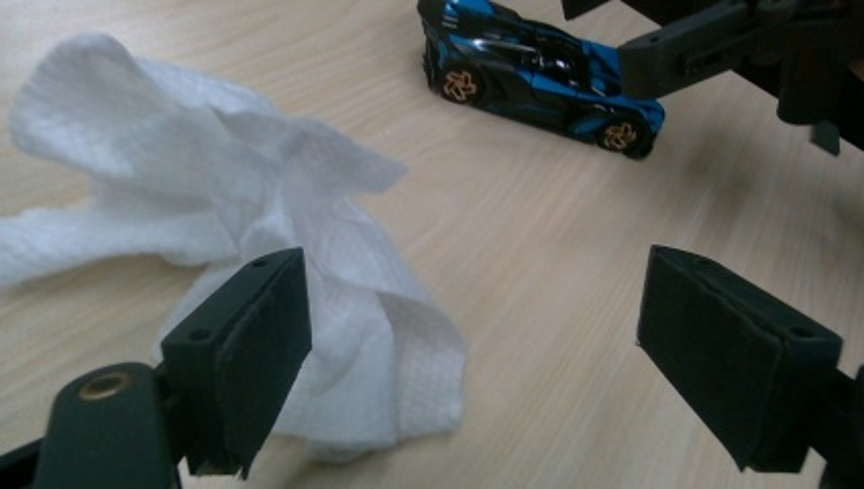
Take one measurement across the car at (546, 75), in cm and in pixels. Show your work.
True span ≈ 13.5 cm
Endpoints: (427, 38), (662, 111)
Span in pixels = √((662 − 427)² + (111 − 38)²) = 246 px
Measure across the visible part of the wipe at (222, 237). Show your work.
True span ≈ 14.1 cm
Endpoints: (11, 122), (462, 369)
Span in pixels = √((462 − 11)² + (369 − 122)²) = 514 px
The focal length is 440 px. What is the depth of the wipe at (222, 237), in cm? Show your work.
Distance = focal length × true span ÷ span in pixels = 440 × 14.1 ÷ 514 = 12.1 cm
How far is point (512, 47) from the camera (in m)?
0.22
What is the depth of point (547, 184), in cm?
21.6
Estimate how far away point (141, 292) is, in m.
0.14
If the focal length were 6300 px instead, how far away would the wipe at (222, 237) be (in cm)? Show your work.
Distance = focal length × true span ÷ span in pixels = 6300 × 14.1 ÷ 514 = 172.8 cm
